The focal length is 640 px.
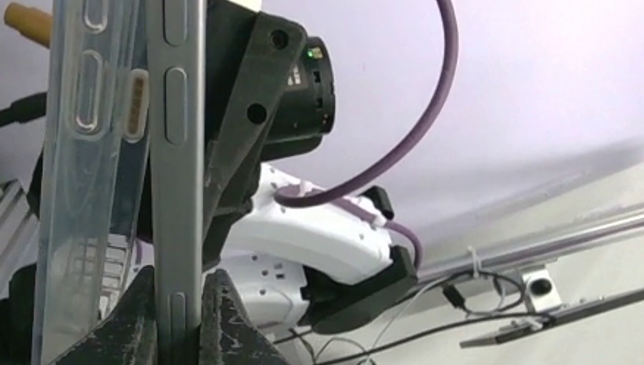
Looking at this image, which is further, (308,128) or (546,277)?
(546,277)

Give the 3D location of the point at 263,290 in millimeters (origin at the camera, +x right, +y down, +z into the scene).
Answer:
(-52, 96, 559)

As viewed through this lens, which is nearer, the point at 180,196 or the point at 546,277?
the point at 180,196

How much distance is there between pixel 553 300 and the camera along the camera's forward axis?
2.874ft

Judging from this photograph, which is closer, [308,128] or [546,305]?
[308,128]

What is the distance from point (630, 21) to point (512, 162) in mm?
226

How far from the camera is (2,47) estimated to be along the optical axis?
0.693m

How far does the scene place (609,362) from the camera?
1.266m

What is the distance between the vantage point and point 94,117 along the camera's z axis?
11.9 cm

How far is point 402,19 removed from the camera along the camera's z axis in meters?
0.804

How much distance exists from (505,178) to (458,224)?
91 millimetres

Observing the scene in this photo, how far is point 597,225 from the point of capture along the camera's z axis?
0.900m

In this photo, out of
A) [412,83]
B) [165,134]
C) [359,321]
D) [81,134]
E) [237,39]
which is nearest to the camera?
[165,134]

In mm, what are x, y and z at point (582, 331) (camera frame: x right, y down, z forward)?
(465, 272, 1230)

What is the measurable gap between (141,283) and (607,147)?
3.157 feet

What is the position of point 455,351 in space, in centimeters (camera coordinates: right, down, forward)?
(23.7, 30.8, 120.4)

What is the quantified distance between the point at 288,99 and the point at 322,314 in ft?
0.936

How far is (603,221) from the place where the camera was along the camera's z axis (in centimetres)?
90.2

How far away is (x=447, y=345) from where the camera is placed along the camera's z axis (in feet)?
3.918

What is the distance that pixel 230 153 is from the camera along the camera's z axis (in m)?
0.225

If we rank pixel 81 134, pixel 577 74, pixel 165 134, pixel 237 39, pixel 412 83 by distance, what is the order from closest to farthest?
pixel 165 134 < pixel 81 134 < pixel 237 39 < pixel 412 83 < pixel 577 74

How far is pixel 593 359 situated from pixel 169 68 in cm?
132.0

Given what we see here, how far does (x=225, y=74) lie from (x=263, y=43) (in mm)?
19
